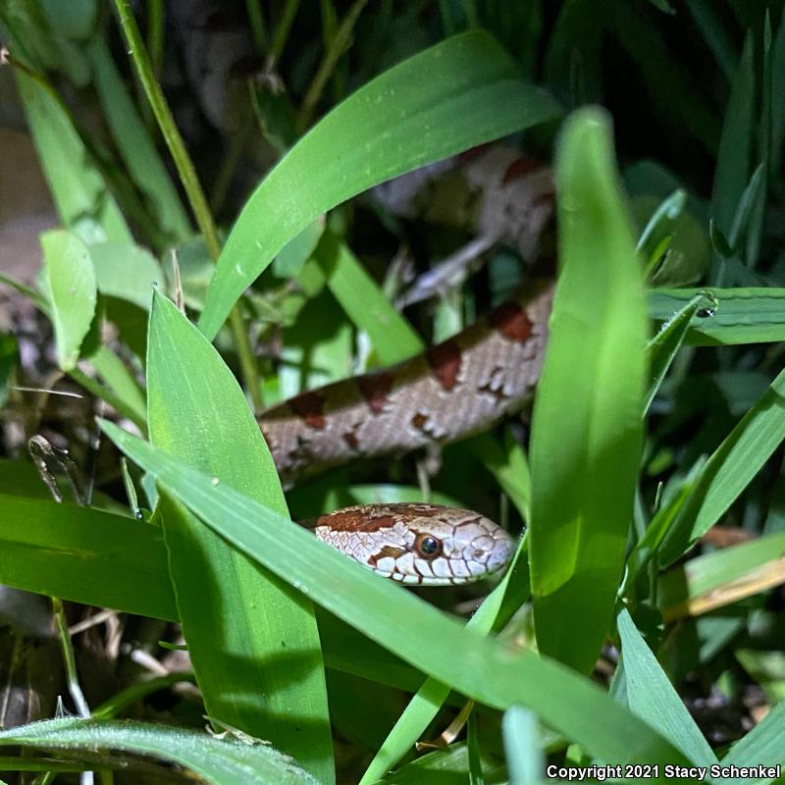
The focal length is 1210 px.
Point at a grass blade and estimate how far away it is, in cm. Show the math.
Position in the image: (404, 618)
Endpoints: (102, 426), (679, 759)
Apparent size = sqrt((679 - 102)^2 + (759 - 426)^2) = 666 px
Physical size ≈ 8.3 cm
Depth = focal length * physical size / apparent size = 1210 * 8.3 / 666 = 15.1 cm
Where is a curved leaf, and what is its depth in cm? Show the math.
Position in the image: (376, 148)
Endpoints: (199, 322), (508, 57)
Apparent size = sqrt((508 - 199)^2 + (322 - 57)^2) = 407 px
Physical size ≈ 6.6 cm
Depth = focal length * physical size / apparent size = 1210 * 6.6 / 407 = 19.6 cm
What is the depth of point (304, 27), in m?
0.286
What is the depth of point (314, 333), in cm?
26.0
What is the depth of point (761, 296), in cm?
18.7
